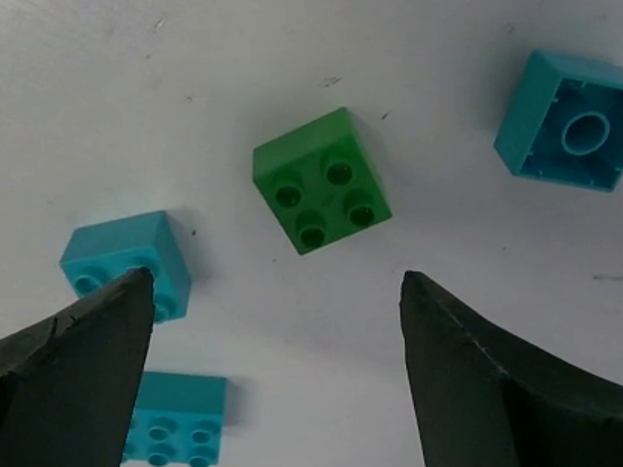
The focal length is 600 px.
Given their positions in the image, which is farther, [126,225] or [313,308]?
[313,308]

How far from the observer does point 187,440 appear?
0.234 m

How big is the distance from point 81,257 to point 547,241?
15.8 cm

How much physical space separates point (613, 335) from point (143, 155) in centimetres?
19.4

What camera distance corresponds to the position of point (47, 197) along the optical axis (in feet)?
0.623

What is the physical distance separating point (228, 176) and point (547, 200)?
0.352ft

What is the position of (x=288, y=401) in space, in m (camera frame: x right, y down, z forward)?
(-0.010, 0.071, 0.254)

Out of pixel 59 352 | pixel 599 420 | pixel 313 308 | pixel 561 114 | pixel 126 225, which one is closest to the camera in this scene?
pixel 599 420

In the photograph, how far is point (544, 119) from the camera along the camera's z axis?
168 mm

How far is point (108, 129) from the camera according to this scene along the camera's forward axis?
17.7 cm

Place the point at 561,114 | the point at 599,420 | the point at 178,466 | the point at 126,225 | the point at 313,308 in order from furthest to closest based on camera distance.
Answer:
the point at 178,466
the point at 313,308
the point at 126,225
the point at 561,114
the point at 599,420

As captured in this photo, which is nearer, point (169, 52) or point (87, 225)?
point (169, 52)

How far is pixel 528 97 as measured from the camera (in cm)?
16.7

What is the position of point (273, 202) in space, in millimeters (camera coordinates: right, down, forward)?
(-11, -9, 172)

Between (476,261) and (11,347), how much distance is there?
0.532 feet

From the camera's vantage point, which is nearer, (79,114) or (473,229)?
(79,114)

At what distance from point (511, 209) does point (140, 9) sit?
0.134m

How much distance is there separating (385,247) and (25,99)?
0.125 metres

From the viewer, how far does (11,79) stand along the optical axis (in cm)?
16.7

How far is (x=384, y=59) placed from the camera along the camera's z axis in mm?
170

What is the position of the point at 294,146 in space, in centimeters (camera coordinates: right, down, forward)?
(-0.5, -2.5, 17.2)

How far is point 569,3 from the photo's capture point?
16.4cm

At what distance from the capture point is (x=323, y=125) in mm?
175
